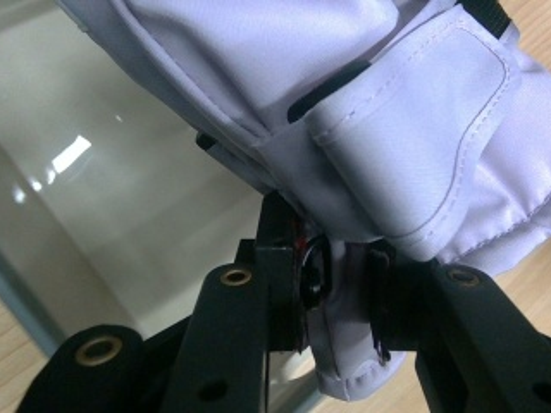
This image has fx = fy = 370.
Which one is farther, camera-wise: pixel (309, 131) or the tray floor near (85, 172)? the tray floor near (85, 172)
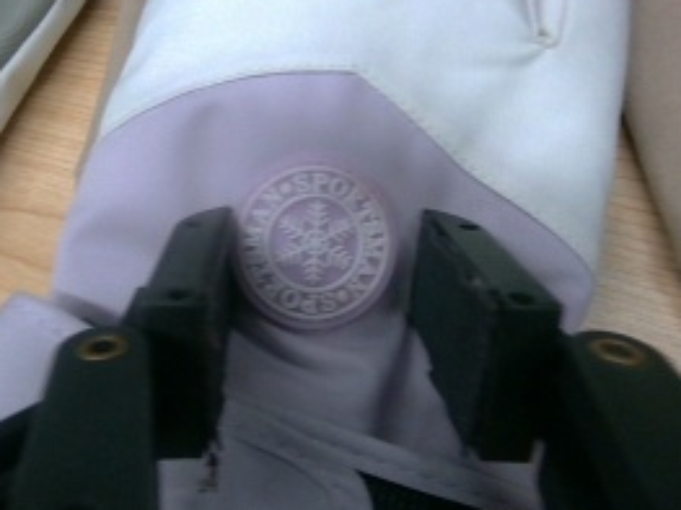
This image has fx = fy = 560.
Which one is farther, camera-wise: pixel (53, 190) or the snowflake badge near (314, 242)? pixel (53, 190)
